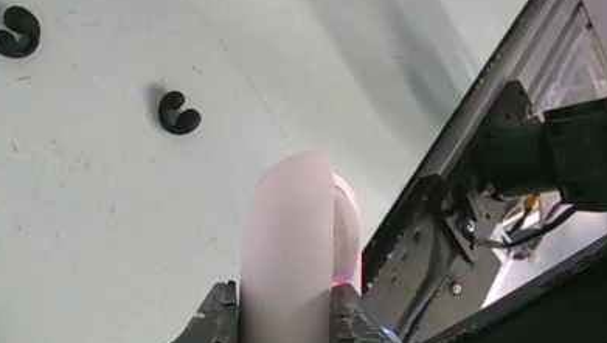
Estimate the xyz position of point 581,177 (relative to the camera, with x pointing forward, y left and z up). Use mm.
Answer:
(535, -222, -5)

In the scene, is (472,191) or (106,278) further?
(472,191)

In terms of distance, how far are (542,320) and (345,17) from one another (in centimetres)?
42.6

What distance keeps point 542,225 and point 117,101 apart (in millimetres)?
425

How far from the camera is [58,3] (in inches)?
14.72

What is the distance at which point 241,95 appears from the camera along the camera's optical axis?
452 mm

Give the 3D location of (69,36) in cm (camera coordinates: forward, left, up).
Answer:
(37.5, 13.1, 7.5)

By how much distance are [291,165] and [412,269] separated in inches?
16.03

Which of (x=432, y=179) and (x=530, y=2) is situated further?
(x=530, y=2)

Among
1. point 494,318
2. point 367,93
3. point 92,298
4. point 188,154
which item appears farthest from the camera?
point 367,93

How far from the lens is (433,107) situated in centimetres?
59.8

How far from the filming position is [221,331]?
0.369ft

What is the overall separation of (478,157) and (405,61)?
4.50 inches

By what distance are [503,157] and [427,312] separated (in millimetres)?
160

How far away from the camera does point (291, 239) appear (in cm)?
13.9

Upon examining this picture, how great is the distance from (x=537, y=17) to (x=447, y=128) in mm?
215

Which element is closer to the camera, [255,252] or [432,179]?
[255,252]

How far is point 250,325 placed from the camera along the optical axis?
0.136 m

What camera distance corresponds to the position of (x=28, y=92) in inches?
13.98

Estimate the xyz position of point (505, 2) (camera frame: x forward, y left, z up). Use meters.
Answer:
(0.707, -0.210, 0.175)

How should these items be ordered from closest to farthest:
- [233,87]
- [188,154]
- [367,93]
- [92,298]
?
[92,298] < [188,154] < [233,87] < [367,93]

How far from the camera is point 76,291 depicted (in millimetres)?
355

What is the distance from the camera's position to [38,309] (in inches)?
13.39
